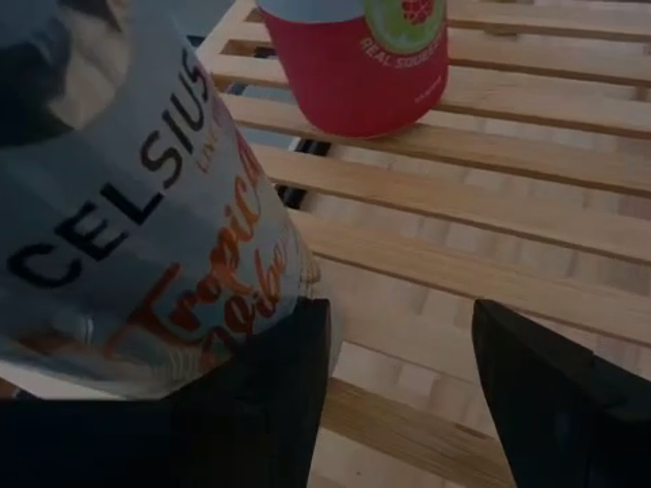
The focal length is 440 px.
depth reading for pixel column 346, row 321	14 cm
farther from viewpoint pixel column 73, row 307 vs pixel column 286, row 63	pixel column 286, row 63
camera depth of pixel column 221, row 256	8 cm
